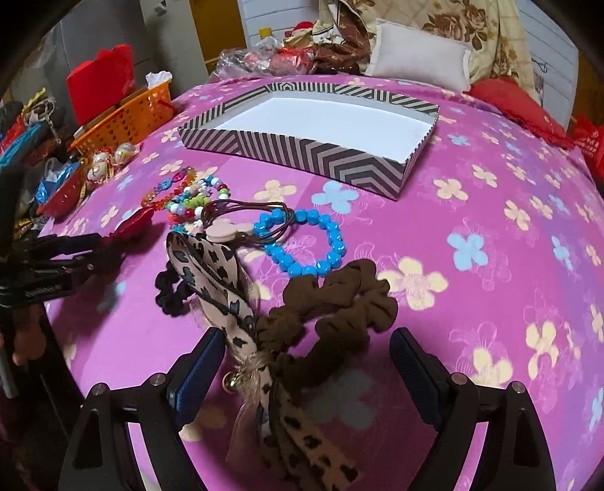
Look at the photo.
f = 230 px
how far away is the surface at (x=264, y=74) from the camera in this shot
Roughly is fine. Around 65 centimeters.
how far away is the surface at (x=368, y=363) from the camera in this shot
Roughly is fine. 11 centimeters or so.
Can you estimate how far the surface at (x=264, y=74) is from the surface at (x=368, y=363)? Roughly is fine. About 98 centimeters, straight-line.
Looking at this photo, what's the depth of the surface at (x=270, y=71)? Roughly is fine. About 67 centimeters.
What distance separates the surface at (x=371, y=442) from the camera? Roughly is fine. The camera is 9 centimeters from the surface at (x=371, y=442).
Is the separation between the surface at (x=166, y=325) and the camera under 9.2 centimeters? No.
